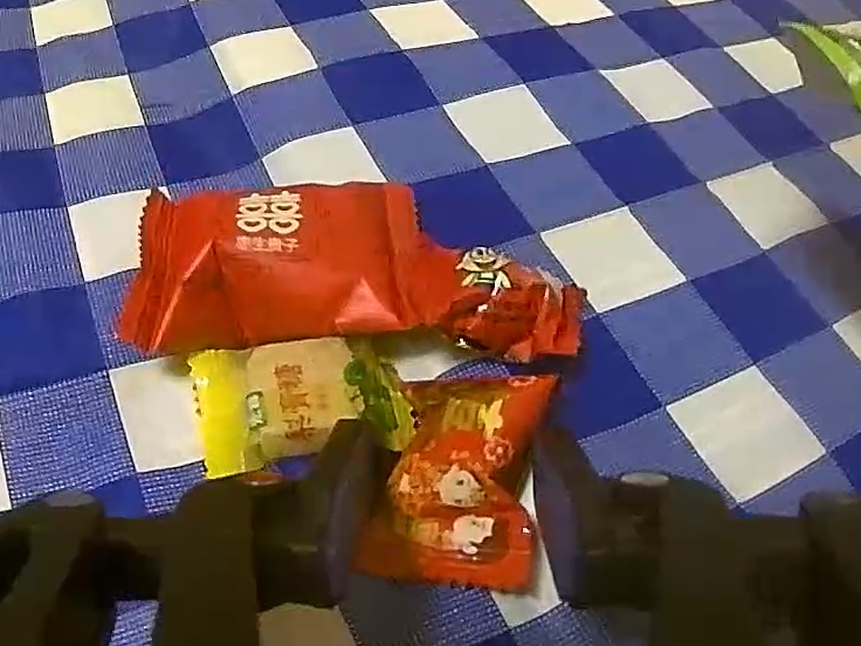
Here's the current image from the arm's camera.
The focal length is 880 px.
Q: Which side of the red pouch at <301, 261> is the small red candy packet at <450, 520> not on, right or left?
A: Left
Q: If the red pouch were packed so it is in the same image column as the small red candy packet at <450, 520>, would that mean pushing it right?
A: Yes
